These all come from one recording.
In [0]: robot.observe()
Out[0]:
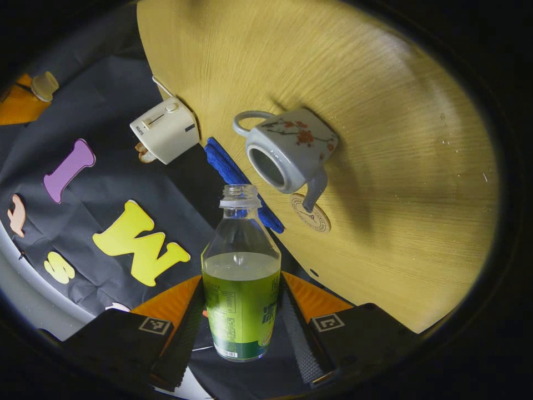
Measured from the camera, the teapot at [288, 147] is 4.2 inches away.
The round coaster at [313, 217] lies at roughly 11.2 inches from the camera.
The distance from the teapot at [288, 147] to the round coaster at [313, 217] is 7.9 inches.
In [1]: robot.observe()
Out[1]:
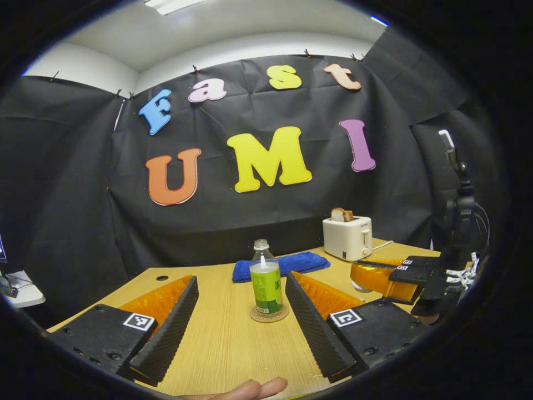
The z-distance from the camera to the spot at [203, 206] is 27.3 inches.
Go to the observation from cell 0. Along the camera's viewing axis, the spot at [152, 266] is 21.2 inches out.
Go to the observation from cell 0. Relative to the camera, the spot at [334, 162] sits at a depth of 6.2 inches.
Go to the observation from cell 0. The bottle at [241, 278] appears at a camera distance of 3.8 inches.
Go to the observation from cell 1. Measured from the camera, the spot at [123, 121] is 28.6 inches away.
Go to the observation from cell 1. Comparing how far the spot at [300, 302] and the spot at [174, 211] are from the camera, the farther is the spot at [174, 211].
